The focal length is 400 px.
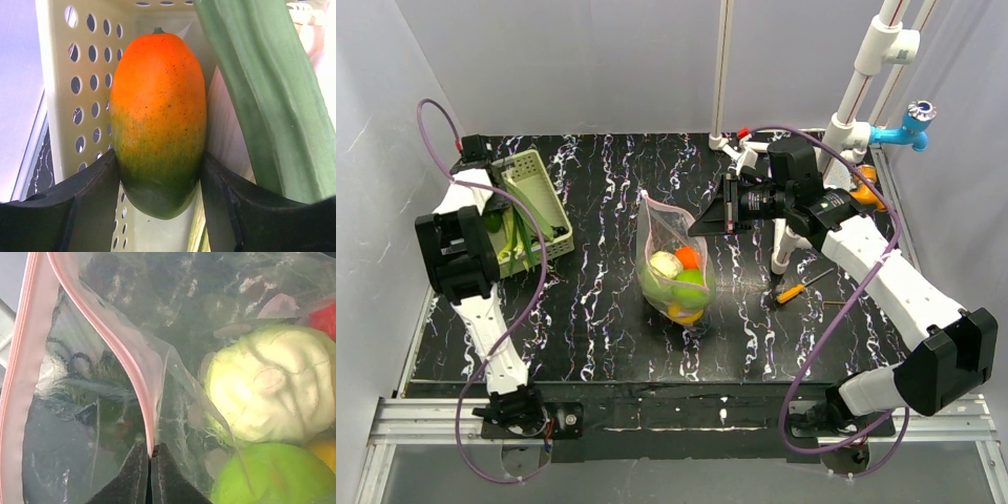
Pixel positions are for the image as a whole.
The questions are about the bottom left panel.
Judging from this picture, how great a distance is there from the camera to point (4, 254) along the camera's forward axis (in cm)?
71.0

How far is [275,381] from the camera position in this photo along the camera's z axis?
24.1cm

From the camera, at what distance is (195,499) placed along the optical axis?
89 mm

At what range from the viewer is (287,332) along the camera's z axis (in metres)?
0.255

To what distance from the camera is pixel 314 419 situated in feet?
0.814

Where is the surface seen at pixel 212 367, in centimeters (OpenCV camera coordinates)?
(2.8, -0.6, 25.2)

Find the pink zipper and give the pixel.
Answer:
(20, 375)

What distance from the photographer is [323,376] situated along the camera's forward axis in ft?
0.820

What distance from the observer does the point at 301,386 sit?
0.244 m

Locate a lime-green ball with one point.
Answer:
(276, 490)

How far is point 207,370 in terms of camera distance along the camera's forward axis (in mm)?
252

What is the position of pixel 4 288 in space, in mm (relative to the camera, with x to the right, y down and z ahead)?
(-312, -170, 752)
